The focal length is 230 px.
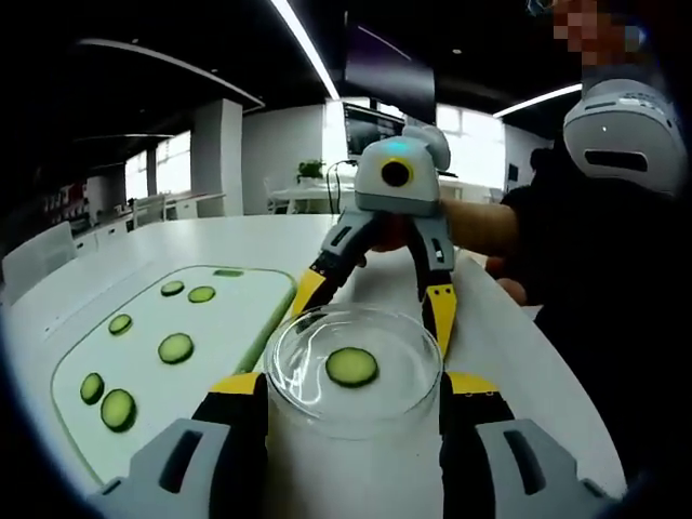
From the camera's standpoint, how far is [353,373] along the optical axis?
12.8 cm

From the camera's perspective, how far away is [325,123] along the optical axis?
397.5cm

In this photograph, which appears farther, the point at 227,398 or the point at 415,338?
the point at 415,338

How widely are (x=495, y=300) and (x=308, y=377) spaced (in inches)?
8.38

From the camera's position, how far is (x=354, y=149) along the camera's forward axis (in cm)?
76.7

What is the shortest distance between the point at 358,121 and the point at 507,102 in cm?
453.5

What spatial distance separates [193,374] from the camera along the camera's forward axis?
110 mm

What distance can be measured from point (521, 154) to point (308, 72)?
4.847 m

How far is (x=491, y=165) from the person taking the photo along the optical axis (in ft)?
13.303

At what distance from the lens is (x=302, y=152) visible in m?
4.205

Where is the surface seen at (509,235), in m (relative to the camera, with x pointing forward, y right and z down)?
(0.303, 0.252, -0.046)

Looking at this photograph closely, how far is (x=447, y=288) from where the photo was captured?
160 millimetres

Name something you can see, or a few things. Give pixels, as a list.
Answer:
- clear petri dish [354,371]
- pale green board [76,373]

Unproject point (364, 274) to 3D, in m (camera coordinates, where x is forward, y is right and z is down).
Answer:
(0.286, 0.015, 0.013)

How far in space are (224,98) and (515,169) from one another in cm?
627.5

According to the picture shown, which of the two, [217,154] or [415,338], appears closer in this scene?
[415,338]

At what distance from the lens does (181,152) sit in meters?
3.583

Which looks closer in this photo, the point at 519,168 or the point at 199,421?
the point at 199,421
